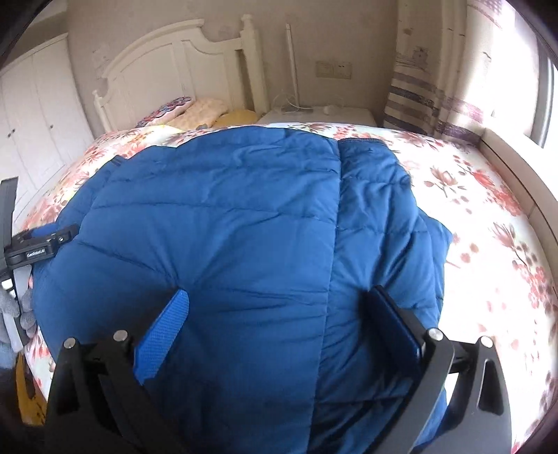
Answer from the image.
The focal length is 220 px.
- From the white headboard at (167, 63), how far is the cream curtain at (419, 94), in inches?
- Looks like 53 in.
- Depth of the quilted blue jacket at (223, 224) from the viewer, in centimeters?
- Approximately 12 cm.
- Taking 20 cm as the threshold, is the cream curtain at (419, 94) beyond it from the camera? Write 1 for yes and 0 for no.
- 1
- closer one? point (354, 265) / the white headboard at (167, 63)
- Closer: point (354, 265)
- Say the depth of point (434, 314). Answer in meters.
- 0.09 m, roughly.
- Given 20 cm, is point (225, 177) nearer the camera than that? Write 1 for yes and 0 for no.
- 1
